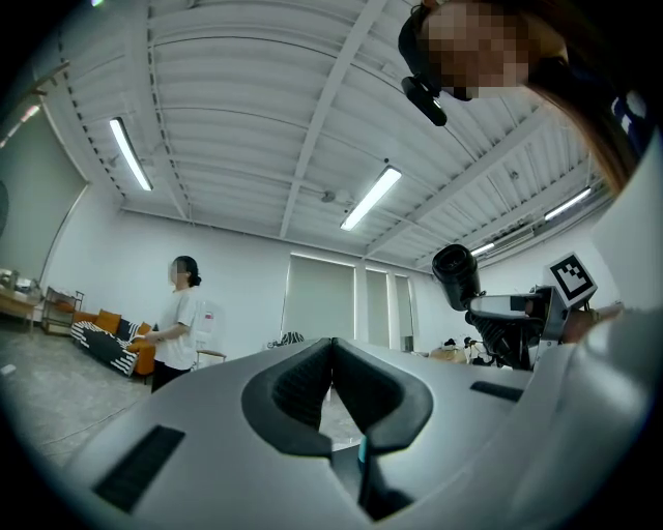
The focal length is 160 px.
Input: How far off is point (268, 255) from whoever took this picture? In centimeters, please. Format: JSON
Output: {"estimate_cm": 353.5}
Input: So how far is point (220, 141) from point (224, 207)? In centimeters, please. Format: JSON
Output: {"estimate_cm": 153.8}
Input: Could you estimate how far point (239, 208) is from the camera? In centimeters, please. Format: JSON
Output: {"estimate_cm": 286.3}
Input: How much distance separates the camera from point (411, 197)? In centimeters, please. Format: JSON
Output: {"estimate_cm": 253.0}
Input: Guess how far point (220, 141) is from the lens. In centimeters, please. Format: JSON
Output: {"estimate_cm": 154.6}
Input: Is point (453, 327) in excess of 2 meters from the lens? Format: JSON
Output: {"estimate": true}
